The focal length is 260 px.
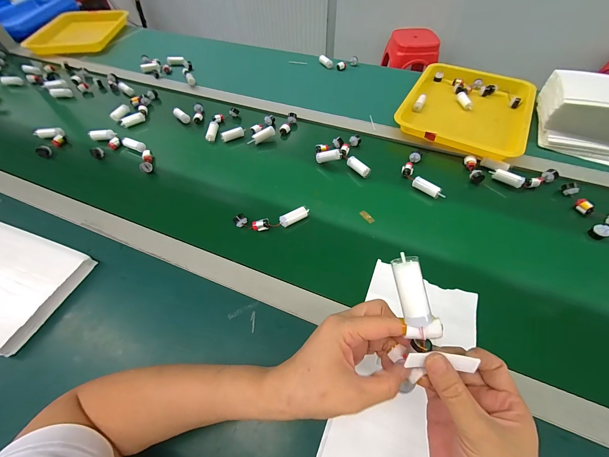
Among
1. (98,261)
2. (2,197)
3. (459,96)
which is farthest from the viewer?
(459,96)

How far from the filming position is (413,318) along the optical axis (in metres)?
0.200

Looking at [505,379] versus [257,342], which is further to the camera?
[257,342]

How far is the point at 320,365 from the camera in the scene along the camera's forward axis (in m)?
0.203

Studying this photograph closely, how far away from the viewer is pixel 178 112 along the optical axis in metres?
0.639

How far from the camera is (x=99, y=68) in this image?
2.583 ft

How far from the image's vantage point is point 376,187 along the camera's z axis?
515mm

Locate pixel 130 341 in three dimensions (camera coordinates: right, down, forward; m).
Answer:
(-0.237, 0.155, 0.353)

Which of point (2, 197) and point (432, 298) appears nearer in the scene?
point (432, 298)

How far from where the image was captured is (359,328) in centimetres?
21.1

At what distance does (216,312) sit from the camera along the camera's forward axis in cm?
37.0

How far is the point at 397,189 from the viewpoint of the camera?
0.509 meters

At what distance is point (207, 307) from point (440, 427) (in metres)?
0.305

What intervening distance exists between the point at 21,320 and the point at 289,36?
8.061 feet

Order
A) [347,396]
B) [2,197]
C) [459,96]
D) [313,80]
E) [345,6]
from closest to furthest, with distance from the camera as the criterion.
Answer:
[347,396], [2,197], [459,96], [313,80], [345,6]

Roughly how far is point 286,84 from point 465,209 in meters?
0.658

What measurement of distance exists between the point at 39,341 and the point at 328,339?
0.426 m

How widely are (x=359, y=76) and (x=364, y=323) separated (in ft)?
2.907

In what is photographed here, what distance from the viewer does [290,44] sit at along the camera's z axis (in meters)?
2.140

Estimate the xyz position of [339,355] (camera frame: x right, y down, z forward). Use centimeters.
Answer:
(2.8, 10.0, 20.5)

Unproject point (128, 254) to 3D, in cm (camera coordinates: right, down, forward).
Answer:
(-29.5, 4.3, 43.4)

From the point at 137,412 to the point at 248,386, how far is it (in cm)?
10.7

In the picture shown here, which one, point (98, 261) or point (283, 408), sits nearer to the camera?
point (283, 408)
